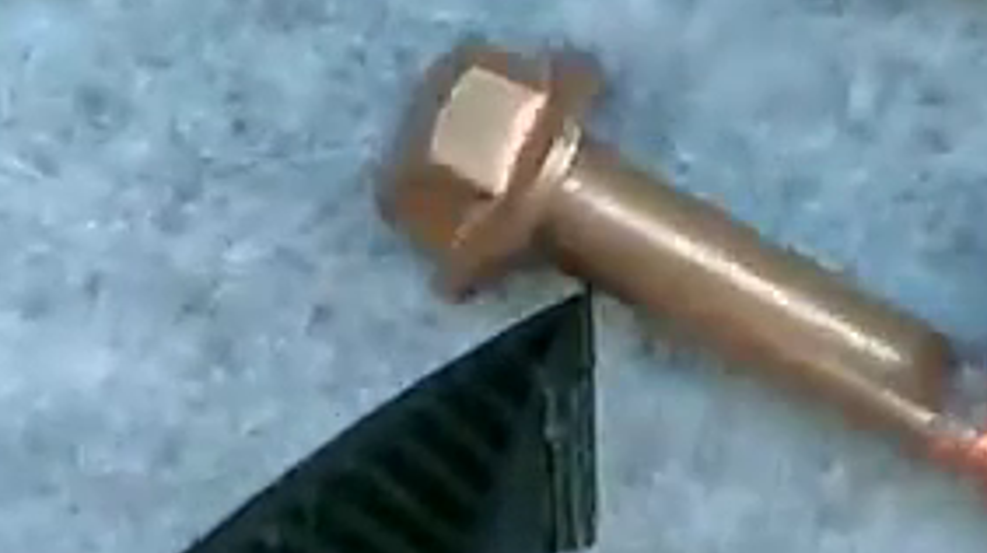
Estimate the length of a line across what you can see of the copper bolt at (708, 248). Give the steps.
Real span ≈ 4.4 cm
Endpoints: (402, 129), (947, 341)
Span in the image = √((947 - 402)² + (341 - 129)²) = 585 px
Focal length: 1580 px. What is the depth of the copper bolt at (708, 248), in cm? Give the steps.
Depth = focal length · real span / span in the image = 1580 · 4.4 / 585 = 11.9 cm
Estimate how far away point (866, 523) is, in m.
0.127
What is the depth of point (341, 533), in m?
0.098
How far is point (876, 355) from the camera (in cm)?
11.7
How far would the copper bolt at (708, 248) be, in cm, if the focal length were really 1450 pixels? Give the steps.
Depth = focal length · real span / span in the image = 1450 · 4.4 / 585 = 10.9 cm
